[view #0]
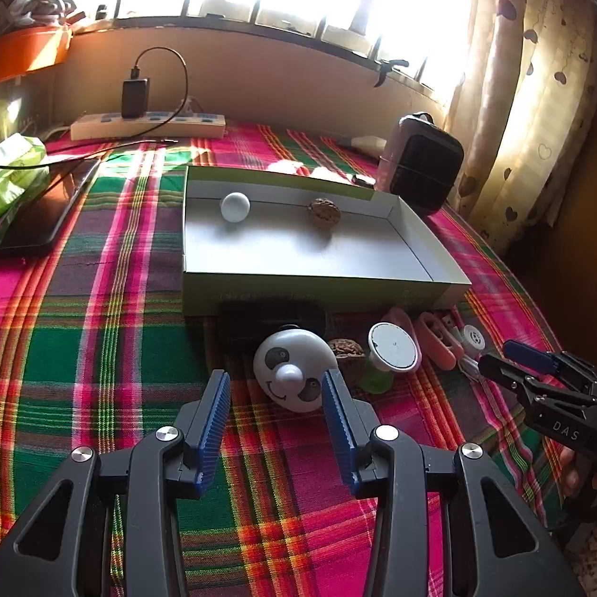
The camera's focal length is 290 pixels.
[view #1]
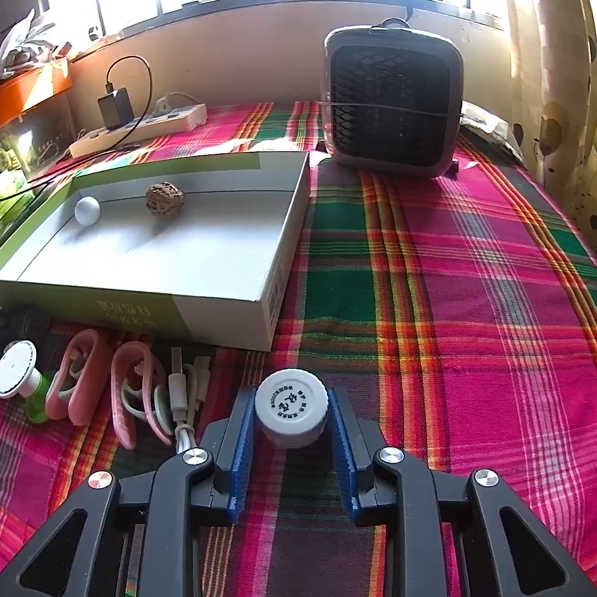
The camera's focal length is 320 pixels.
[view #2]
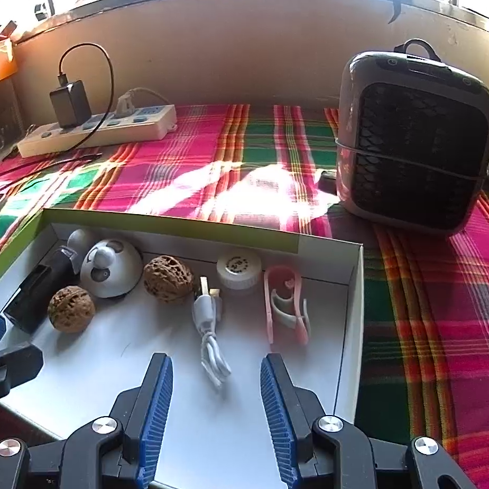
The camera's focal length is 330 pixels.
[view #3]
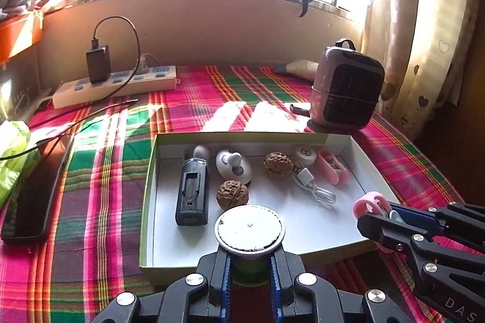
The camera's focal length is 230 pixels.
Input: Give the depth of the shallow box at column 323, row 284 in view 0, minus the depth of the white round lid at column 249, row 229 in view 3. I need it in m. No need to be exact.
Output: 0.07 m
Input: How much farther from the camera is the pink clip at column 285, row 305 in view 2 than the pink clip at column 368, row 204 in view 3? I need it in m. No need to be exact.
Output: 0.03 m
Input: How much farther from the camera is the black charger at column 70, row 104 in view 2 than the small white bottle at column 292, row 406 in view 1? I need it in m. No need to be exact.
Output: 0.27 m
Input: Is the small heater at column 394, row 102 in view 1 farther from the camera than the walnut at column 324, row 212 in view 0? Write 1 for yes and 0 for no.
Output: 0
